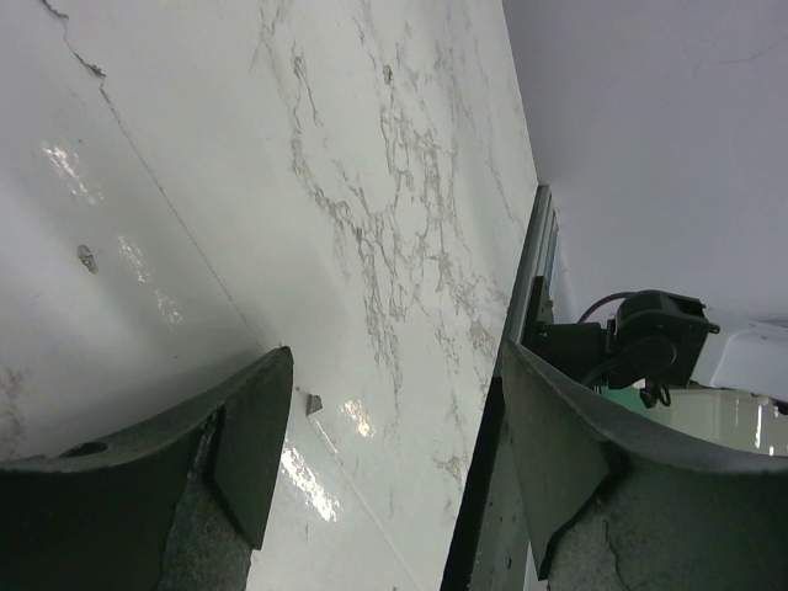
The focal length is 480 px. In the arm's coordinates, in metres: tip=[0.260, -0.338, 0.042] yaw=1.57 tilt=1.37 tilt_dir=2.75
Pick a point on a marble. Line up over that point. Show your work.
Marble: pixel (324, 156)
Where the gripper would land: (300, 365)
Offset right in the image ≈ 0.004 m
Offset up in the image ≈ 0.082 m
Image right, in the arm's axes = (cos(yaw), sin(yaw)) = (cos(1.57), sin(1.57)) = (0.001, 1.000)
Image up, in the arm's axes = (-sin(yaw), cos(yaw)) = (-1.000, 0.001)
Move = offset right · image right + offset up · image up = 0.004 · (0.001, 1.000) + 0.082 · (-1.000, 0.001) = (-0.082, 0.004) m
New position = tip + move = (0.260, -0.338) + (-0.082, 0.004) = (0.178, -0.334) m
Length of the move = √((-0.082)² + 0.004²) = 0.082 m
Lined up before moving (within 0.02 m)? 0.082 ≥ 0.02, so no
